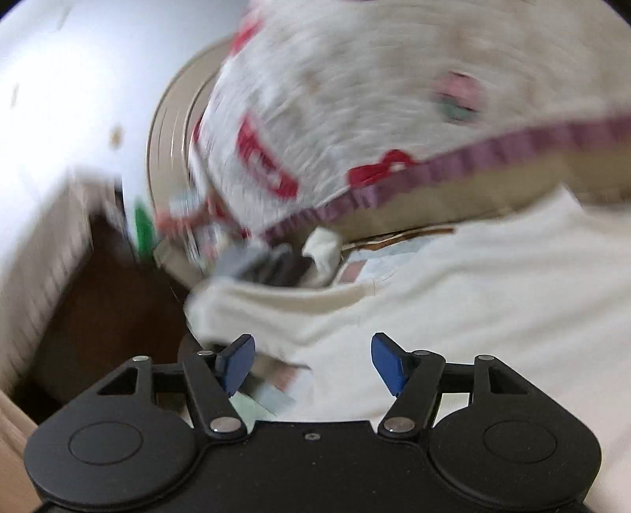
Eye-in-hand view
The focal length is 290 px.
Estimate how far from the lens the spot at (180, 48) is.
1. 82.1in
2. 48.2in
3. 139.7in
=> 2
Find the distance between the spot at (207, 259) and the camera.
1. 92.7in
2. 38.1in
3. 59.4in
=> 2
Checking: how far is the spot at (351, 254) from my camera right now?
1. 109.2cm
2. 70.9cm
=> 2
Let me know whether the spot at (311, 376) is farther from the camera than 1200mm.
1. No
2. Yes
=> 1
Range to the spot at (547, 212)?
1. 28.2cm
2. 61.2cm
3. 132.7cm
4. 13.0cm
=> 1
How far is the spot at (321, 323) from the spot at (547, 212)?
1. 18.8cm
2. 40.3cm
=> 2
